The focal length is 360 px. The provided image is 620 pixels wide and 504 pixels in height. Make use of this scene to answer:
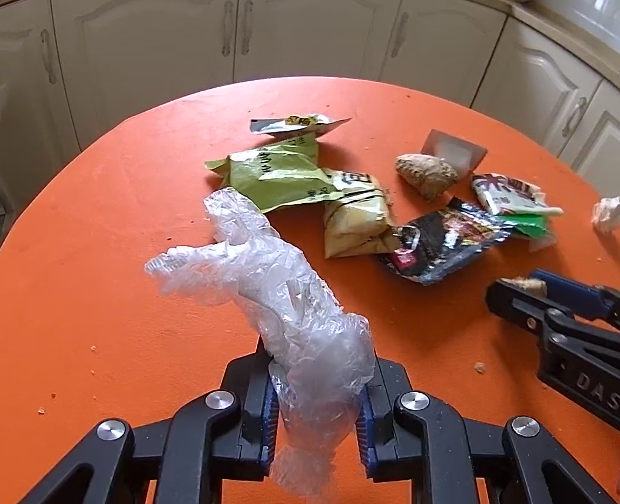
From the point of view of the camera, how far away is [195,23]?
77.2cm

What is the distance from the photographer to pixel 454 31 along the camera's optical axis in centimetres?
103.6

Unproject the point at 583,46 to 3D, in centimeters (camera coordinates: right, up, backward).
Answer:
(85.3, 62.7, -79.4)

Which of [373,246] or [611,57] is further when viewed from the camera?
[611,57]

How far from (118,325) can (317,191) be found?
0.129 metres

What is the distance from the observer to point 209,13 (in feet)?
2.516

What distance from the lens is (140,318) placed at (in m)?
0.172

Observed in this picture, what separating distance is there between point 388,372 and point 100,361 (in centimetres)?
13.6

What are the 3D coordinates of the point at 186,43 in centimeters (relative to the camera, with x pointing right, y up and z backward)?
(-31.7, 52.8, -80.7)

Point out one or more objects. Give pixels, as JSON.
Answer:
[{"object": "crumpled clear plastic wrap", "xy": [277, 297]}]

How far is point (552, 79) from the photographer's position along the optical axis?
91.2cm

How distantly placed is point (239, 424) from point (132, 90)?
1.008 m

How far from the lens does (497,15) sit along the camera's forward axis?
101.3 centimetres

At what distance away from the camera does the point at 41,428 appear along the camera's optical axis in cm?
12.6

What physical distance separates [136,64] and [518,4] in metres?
1.403

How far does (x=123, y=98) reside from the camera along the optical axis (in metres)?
0.854

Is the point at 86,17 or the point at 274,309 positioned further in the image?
the point at 86,17

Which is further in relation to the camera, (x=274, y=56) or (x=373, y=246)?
(x=274, y=56)
